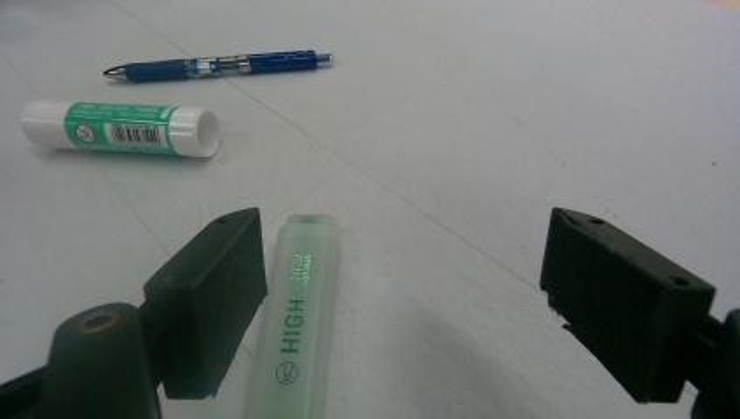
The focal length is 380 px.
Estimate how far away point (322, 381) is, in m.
0.125
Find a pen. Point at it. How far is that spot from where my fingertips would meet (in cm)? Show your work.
Where the fingertips would meet: at (398, 238), depth ≈ 11.2 cm
Pen: at (294, 60), depth ≈ 24.2 cm
Forward = object depth - fingertip depth = 24.2 - 11.2 = 13.0 cm
Right of the fingertips ≈ -5.7 cm
Down from the fingertips ≈ -10.4 cm
Straight-line distance = √(forward² + right² + down²) = √(13.0² + (-5.7)² + (-10.4)²) = 17.6 cm
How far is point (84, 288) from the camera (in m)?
0.155
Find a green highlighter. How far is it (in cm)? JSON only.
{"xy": [287, 393], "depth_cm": 11.5}
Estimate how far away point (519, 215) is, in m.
0.170
